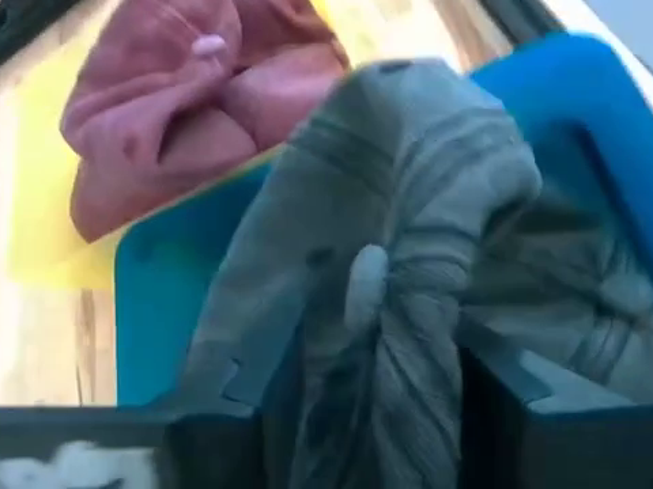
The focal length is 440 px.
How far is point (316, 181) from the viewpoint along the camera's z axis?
12.1 centimetres

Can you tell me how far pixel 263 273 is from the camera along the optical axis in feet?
0.399

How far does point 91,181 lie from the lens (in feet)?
0.909

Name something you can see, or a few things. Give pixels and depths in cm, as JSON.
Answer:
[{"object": "blue bin", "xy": [172, 294], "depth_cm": 25.5}]

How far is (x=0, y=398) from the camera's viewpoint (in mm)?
358

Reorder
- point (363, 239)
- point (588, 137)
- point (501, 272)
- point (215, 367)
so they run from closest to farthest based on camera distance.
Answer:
point (215, 367), point (363, 239), point (501, 272), point (588, 137)

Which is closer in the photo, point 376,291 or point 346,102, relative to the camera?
point 376,291

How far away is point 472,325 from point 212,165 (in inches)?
7.31

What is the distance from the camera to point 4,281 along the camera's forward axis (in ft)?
1.334

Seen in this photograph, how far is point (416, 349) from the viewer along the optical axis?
81 millimetres

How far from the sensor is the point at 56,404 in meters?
0.331

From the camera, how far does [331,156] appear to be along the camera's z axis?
0.394 ft

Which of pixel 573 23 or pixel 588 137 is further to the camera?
pixel 573 23

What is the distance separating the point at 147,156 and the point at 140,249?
53 mm

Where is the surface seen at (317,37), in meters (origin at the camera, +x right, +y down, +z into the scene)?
(-0.005, -0.127, 0.271)

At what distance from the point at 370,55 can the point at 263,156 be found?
0.125 metres

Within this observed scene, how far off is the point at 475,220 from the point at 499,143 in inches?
0.79

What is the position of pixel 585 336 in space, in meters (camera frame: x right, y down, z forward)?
(0.087, 0.031, 0.147)
